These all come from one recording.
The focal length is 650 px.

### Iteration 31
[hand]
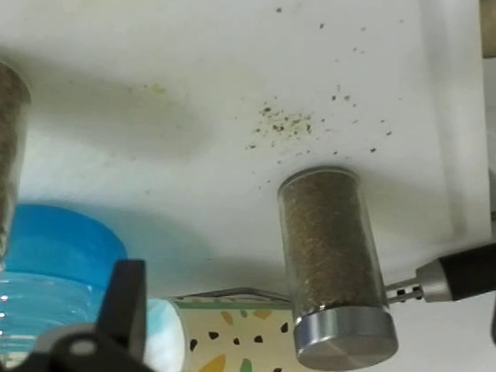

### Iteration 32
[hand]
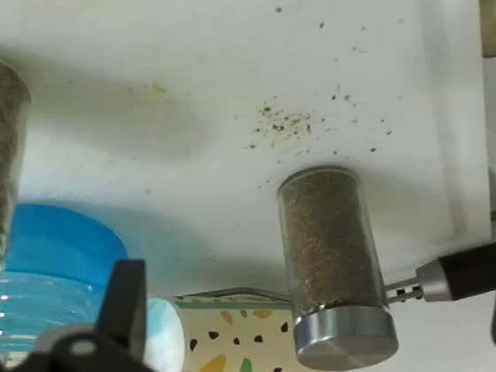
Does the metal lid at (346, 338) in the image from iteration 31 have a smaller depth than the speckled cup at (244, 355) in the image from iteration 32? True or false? true
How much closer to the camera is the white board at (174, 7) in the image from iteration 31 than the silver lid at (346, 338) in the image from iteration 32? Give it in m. 0.040 metres
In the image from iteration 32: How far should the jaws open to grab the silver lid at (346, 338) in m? 0.042 metres
